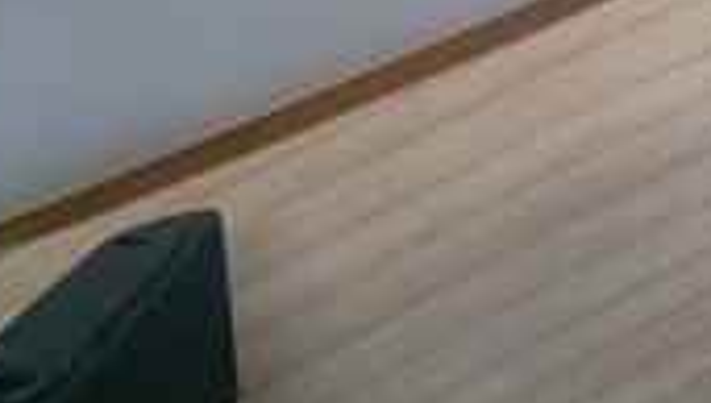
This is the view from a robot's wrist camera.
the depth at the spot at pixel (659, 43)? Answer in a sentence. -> Measured from the camera, the spot at pixel (659, 43) is 5 inches away.
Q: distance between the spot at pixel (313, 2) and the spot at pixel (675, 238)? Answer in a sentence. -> The segment joining the spot at pixel (313, 2) and the spot at pixel (675, 238) has a length of 2 inches.
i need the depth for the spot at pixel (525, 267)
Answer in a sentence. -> Seen from the camera, the spot at pixel (525, 267) lies at a depth of 4 inches.
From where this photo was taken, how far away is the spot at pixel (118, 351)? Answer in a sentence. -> The estimated depth of the spot at pixel (118, 351) from the camera is 3 inches.
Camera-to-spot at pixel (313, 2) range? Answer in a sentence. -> The estimated depth of the spot at pixel (313, 2) from the camera is 4 inches.
